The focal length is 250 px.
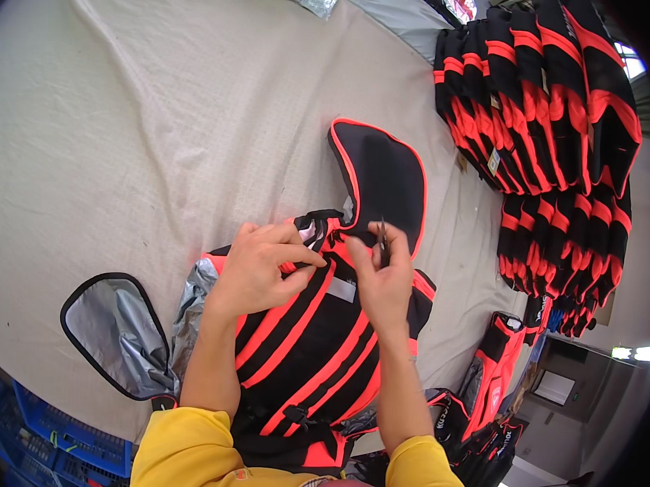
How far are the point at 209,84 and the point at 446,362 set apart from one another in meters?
0.959

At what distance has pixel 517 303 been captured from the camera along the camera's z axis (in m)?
0.948

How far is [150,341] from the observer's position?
304mm

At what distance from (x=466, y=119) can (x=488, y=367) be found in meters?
0.799

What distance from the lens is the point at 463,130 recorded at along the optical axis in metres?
0.550

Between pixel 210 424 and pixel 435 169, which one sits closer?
pixel 210 424

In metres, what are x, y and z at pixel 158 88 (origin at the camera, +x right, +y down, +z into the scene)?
(-0.277, -0.269, 0.293)

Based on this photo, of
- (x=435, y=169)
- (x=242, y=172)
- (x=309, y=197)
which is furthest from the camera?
(x=435, y=169)

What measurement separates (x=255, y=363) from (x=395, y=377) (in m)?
0.218

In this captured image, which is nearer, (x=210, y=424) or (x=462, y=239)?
(x=210, y=424)

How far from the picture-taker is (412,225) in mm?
502

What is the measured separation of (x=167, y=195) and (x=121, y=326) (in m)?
0.238

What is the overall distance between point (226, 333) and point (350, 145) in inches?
13.11

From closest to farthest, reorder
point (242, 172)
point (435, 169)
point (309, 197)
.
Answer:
point (242, 172) < point (309, 197) < point (435, 169)

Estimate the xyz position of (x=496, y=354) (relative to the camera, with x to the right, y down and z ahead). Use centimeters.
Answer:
(66.8, 41.8, 71.4)

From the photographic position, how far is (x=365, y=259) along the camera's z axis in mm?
305

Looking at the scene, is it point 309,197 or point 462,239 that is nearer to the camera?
point 309,197

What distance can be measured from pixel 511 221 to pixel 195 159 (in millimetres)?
978

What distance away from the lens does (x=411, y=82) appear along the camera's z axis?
1.750ft

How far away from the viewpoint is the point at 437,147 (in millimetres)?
579

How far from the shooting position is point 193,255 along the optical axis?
352 mm

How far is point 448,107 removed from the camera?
55.4cm

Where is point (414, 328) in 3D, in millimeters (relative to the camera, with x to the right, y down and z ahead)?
(202, 188, 507)
